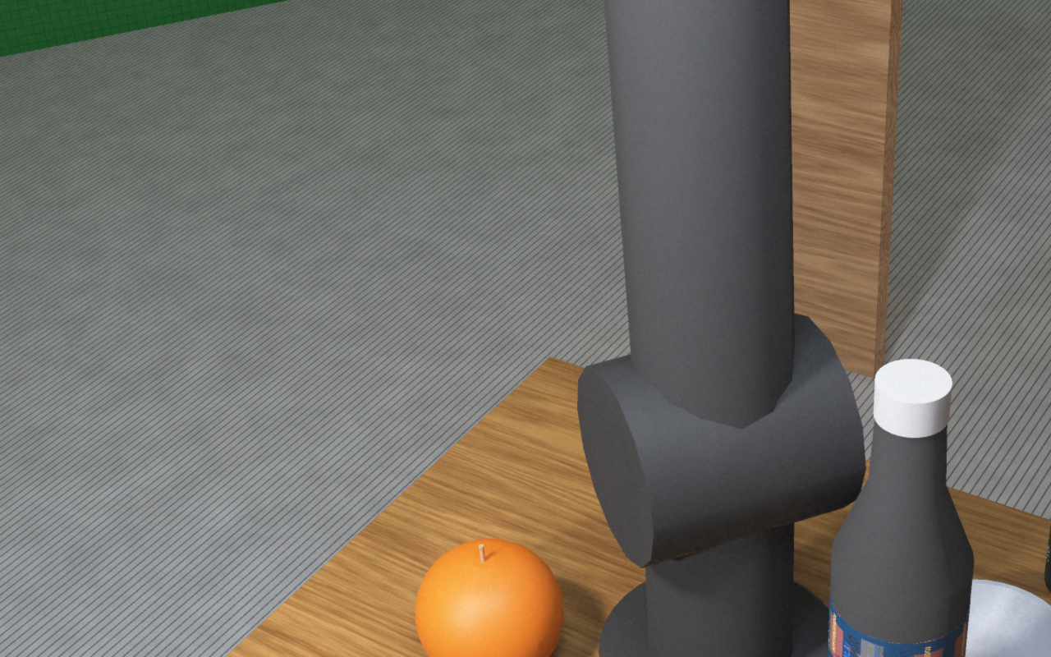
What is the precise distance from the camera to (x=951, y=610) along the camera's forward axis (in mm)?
690

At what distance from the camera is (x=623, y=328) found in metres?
2.287

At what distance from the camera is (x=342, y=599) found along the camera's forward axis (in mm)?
912

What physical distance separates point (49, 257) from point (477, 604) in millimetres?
1931

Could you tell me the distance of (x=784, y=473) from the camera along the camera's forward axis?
0.705 meters

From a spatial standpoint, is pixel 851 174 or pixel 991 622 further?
pixel 851 174

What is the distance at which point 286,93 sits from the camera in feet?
9.868

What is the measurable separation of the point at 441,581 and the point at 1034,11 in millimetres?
2528

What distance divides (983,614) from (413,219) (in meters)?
1.812

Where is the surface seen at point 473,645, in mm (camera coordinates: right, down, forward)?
(-26, 157, 808)

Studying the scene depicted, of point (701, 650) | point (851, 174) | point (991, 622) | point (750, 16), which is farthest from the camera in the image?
point (851, 174)

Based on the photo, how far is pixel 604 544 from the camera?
3.060 feet

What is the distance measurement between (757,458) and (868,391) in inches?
57.72

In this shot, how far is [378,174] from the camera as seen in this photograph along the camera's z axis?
272.0cm

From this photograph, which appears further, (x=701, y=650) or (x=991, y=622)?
(x=991, y=622)

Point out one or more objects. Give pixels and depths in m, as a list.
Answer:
- bottle (903, 531): 0.674 m

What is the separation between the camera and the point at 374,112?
291.1 cm

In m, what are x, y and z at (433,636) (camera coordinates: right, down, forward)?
(-0.046, 0.154, 0.820)
